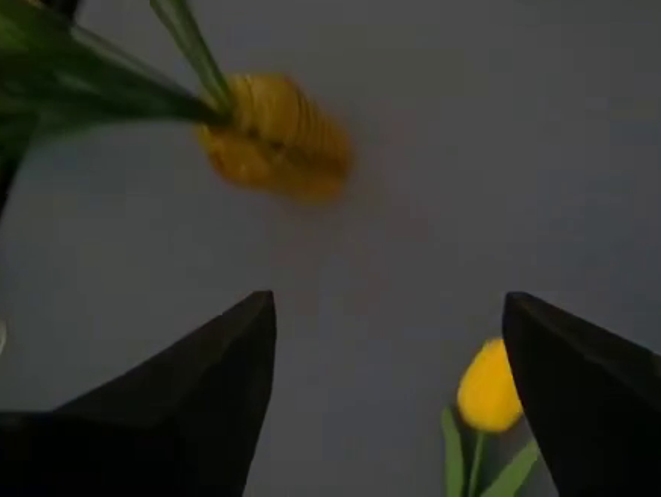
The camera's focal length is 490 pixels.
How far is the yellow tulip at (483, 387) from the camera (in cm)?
23.2
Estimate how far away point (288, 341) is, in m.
0.337
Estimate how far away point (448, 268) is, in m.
0.291
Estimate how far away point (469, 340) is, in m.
0.277
